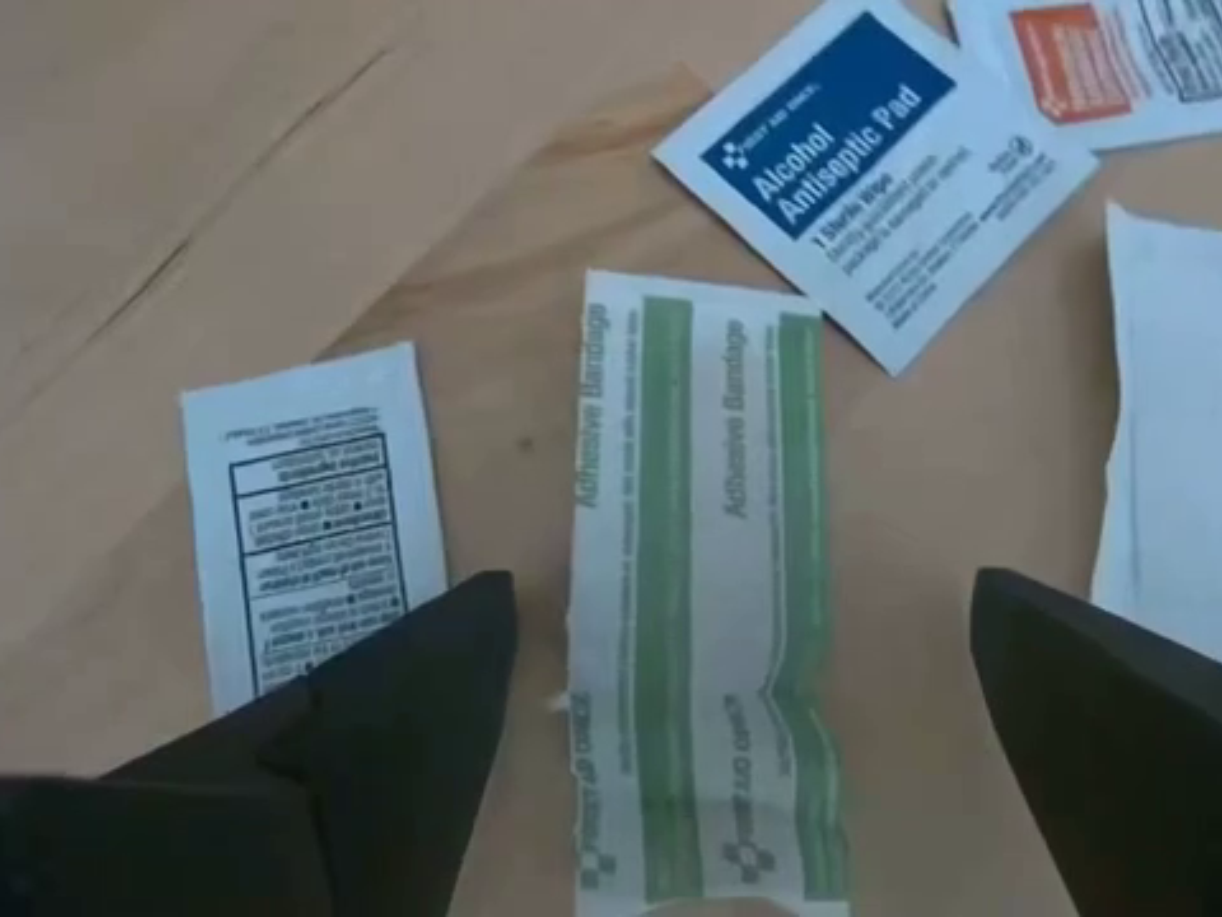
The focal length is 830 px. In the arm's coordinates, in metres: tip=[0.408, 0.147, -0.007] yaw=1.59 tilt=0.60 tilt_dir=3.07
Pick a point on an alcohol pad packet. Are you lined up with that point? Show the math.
Alcohol pad packet: at (874, 166)
Going straight down, the gripper lands at: (748, 603)
Error right in the image: about 0.021 m
Error up in the image: about 0.067 m
Image right, in the arm's axes = (cos(yaw), sin(yaw)) = (cos(1.59), sin(1.59)) = (-0.019, 1.000)
Image up, in the arm's axes = (-sin(yaw), cos(yaw)) = (-1.000, -0.019)
Move = error right * image right + error up * image up = 0.021 * (-0.019, 1.000) + 0.067 * (-1.000, -0.019) = (-0.067, 0.020) m
Target = tip + move = (0.408, 0.147) + (-0.067, 0.020) = (0.341, 0.167) m
Length of the move = sqrt((-0.067)^2 + 0.020^2) = 0.070 m
Lined up (within 0.02 m)? 0.070 >= 0.02, so no
